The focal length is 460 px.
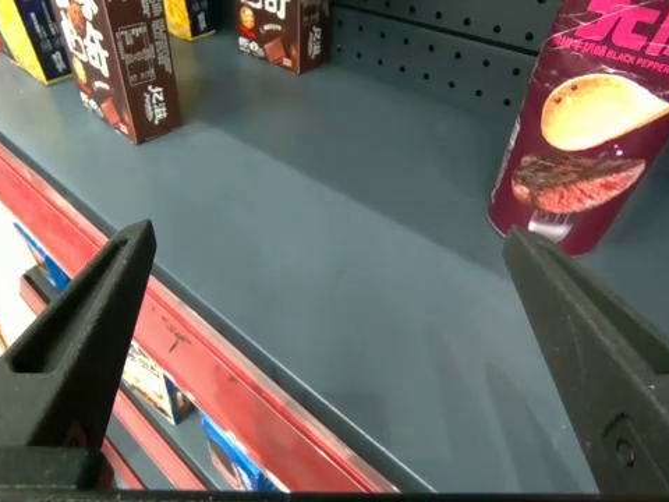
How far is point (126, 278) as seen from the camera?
3.91 inches

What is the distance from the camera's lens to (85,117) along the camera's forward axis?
38.0 centimetres

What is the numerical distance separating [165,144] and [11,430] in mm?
326

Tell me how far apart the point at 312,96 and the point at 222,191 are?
159 mm

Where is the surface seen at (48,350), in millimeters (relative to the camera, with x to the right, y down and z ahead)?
(-53, 19, 81)

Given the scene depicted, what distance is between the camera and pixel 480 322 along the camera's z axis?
0.844 feet

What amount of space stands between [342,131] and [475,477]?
0.898 ft

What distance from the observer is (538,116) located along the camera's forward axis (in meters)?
0.267

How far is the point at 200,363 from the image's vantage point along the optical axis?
0.242 meters

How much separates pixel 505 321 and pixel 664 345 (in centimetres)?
17.6

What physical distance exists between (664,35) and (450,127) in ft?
0.595

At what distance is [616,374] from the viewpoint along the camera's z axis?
0.085 m

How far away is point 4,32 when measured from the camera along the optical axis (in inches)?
16.32

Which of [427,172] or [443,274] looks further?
[427,172]

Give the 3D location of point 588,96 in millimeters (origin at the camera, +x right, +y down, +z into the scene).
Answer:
(130, -80, 246)

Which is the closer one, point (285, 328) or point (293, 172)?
point (285, 328)

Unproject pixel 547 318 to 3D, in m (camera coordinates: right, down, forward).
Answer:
(0.048, 0.015, 0.108)

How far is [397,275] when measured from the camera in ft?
0.900

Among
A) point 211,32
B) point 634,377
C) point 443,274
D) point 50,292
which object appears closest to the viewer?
point 634,377

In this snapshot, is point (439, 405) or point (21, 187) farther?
point (21, 187)

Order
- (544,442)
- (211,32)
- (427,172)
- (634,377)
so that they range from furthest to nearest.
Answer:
(211,32)
(427,172)
(544,442)
(634,377)

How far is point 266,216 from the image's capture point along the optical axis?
0.302 meters

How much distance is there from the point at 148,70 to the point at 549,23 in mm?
303
